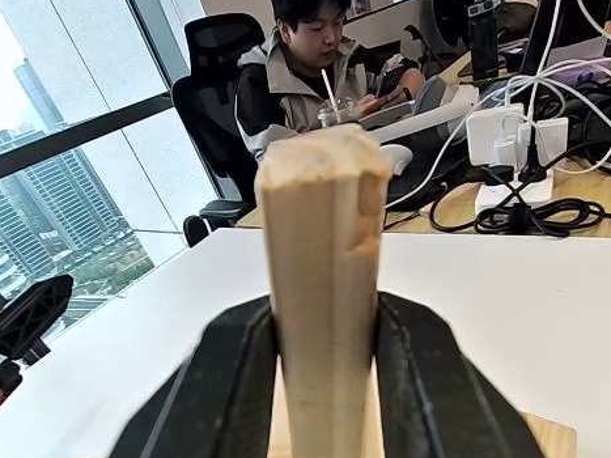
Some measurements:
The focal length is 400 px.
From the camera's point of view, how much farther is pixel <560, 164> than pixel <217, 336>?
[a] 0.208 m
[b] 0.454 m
b
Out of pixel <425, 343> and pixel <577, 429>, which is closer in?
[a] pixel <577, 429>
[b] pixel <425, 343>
b
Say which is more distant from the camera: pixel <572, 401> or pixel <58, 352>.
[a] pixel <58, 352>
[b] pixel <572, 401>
a
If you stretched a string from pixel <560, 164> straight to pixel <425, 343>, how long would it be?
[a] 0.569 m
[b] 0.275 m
a
